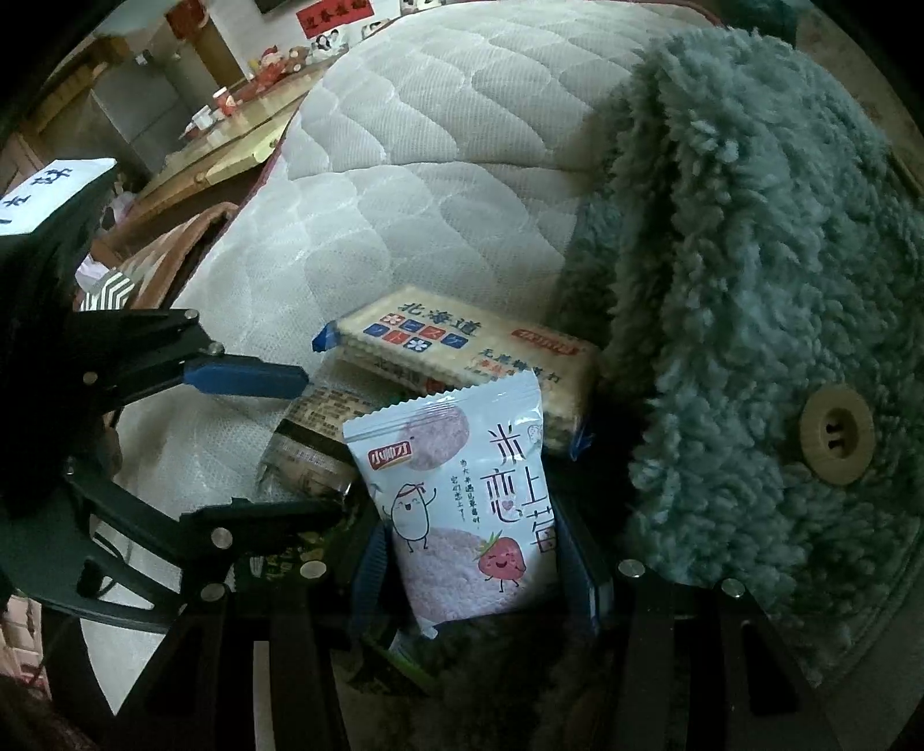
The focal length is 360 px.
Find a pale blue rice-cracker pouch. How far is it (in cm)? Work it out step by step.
Location: (462, 497)
Edges: (388, 527), (545, 479)
Size in the image = √((545 − 388)² + (527 − 479)²) = 164 px
Physical size ≈ 4.9 cm
Distance from the camera = focal length × physical size ÷ size in the image = 360 × 4.9 ÷ 164 = 10.8 cm
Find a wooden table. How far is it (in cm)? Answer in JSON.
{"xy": [231, 145], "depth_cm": 43.2}
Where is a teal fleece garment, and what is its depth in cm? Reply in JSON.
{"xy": [751, 289], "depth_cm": 6.7}
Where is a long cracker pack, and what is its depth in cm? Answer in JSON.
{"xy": [462, 353], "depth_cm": 13.5}
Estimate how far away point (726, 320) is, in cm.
7.4
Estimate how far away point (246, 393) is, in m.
0.14
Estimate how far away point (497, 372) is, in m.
0.13
